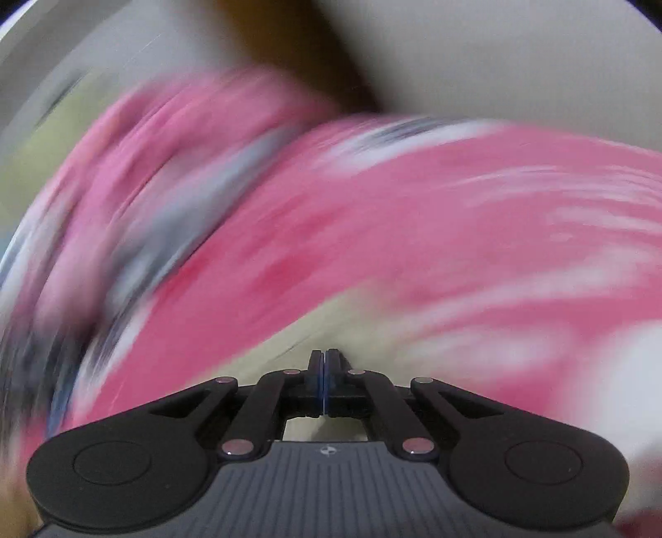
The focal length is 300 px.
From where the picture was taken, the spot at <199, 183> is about 53.4 cm away.
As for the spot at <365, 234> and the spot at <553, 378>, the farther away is the spot at <365, 234>.
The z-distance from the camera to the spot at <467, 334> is 12.3 cm.
